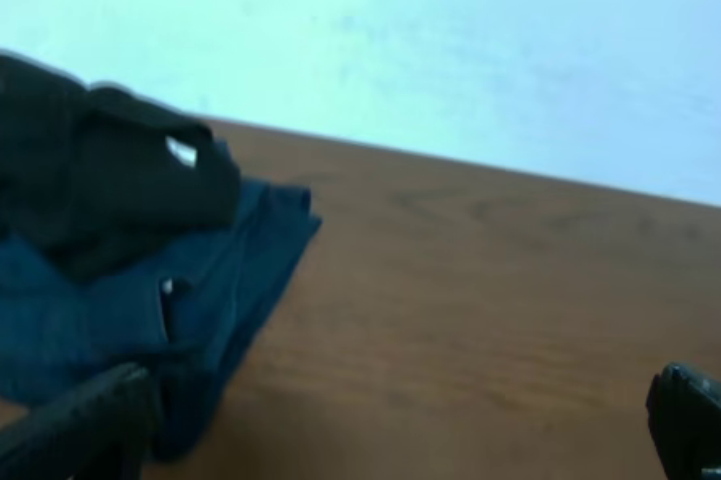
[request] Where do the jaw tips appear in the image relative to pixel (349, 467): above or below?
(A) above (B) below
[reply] (A) above
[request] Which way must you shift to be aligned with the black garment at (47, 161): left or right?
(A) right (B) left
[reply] (B) left
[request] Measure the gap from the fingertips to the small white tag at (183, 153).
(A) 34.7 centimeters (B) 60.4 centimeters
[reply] (A) 34.7 centimeters
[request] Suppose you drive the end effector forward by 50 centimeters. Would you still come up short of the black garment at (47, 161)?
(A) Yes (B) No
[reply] (B) No
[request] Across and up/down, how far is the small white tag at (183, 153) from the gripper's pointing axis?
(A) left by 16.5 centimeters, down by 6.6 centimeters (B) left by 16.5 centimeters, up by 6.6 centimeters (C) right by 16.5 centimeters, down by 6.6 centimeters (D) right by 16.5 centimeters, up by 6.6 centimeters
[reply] (A) left by 16.5 centimeters, down by 6.6 centimeters
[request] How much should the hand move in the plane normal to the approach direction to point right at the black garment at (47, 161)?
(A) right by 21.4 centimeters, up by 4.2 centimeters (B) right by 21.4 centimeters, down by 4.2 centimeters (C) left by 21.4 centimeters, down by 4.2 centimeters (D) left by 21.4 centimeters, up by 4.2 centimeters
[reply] (C) left by 21.4 centimeters, down by 4.2 centimeters
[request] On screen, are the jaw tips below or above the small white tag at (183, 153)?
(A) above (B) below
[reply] (B) below
